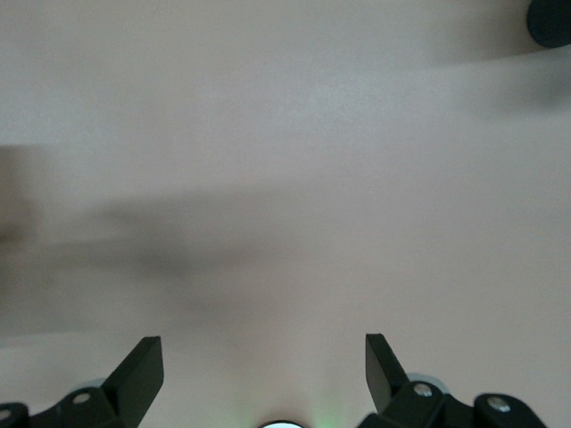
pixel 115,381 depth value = 11.4cm
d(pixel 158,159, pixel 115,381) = 52.4cm
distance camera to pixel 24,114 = 57.2cm
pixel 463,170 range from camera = 59.0cm
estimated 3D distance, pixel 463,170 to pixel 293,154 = 29.4cm
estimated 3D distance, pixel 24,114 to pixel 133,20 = 24.2cm
